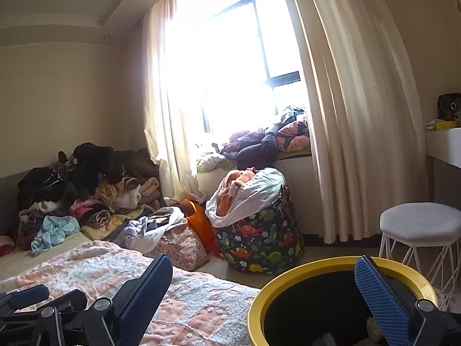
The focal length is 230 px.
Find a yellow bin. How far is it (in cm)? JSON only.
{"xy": [315, 299], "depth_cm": 37.4}
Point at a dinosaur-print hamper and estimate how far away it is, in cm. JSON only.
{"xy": [265, 242], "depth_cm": 121.7}
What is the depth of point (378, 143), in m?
1.121
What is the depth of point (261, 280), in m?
1.249
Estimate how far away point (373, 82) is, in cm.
100.9
